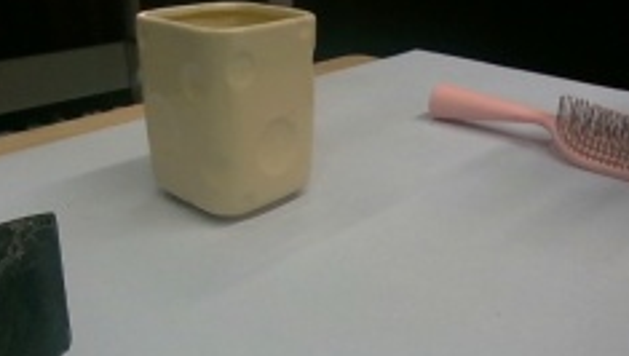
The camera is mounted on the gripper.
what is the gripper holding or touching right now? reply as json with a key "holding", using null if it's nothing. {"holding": null}
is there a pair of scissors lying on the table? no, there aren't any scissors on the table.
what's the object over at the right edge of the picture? it's a pink hairbrush.
Can you estimate how far the spot at pixel (429, 41) is from the cup @ (231, 113)? Answer in a sentence. That's roughly 1128 mm.
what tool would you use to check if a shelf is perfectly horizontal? a spirit level
What's the z-distance of the spot at pixel (429, 41) from the camera? Tell me briefly. Looks like 1358 mm.
